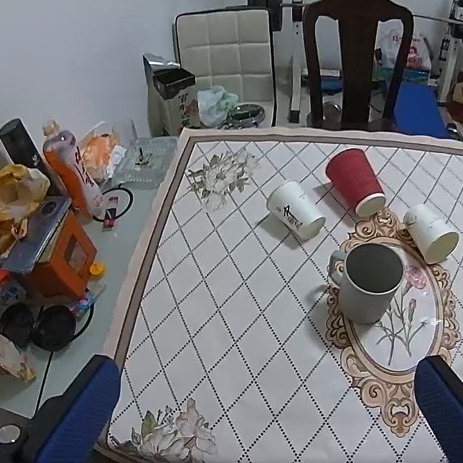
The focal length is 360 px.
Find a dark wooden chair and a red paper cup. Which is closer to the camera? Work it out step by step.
Dark wooden chair: pixel (356, 66), depth ≈ 123.4 cm
Red paper cup: pixel (356, 181), depth ≈ 62.3 cm
Comparison: 62.3 < 123.4
Closer: red paper cup
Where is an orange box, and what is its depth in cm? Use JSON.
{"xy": [57, 258], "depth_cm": 51.1}
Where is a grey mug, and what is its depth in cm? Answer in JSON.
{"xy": [366, 284], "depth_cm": 50.1}
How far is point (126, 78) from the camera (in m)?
1.00
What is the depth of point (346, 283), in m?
0.48
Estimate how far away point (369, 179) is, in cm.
62.2
